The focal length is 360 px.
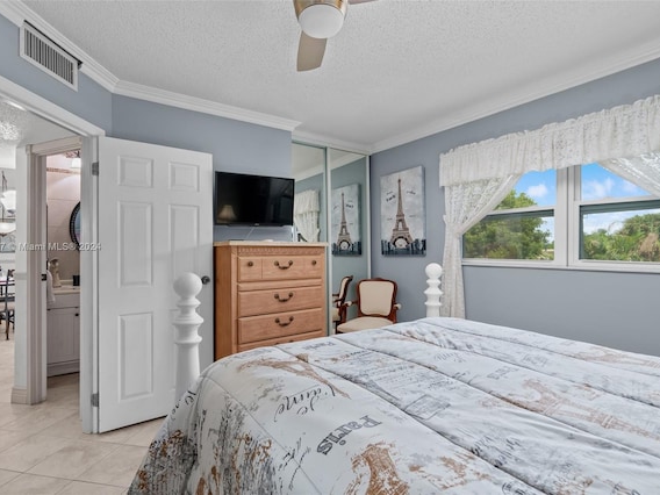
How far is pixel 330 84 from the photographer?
2.76m

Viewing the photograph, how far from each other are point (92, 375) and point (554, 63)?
3.84m

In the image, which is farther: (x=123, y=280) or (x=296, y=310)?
(x=296, y=310)

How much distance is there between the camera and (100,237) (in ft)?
7.87

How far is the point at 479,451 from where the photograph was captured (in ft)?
2.30

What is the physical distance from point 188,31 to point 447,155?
2.49m

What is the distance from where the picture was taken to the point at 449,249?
3536 millimetres

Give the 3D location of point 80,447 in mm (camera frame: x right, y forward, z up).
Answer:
(-1565, 2212, -1257)

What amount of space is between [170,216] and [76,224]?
2.66 meters

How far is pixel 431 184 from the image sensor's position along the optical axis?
378 cm

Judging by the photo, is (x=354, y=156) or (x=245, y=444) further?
(x=354, y=156)

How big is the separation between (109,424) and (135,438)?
0.72ft

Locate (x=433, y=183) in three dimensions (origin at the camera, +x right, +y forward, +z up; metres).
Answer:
(1.09, 3.76, 0.68)

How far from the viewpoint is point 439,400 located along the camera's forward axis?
0.92 m

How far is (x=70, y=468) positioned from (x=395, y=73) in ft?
10.6

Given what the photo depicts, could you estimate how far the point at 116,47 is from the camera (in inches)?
86.7

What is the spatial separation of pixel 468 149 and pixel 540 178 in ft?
2.18

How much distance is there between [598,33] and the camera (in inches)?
85.0

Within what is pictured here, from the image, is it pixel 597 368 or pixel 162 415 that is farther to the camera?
pixel 162 415

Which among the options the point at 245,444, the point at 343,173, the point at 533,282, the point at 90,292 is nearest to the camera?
the point at 245,444

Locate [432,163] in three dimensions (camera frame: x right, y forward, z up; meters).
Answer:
(1.07, 3.76, 0.88)

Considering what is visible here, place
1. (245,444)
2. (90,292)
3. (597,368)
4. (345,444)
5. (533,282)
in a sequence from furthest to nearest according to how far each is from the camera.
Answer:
(533,282) → (90,292) → (597,368) → (245,444) → (345,444)

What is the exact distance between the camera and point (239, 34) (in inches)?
82.9
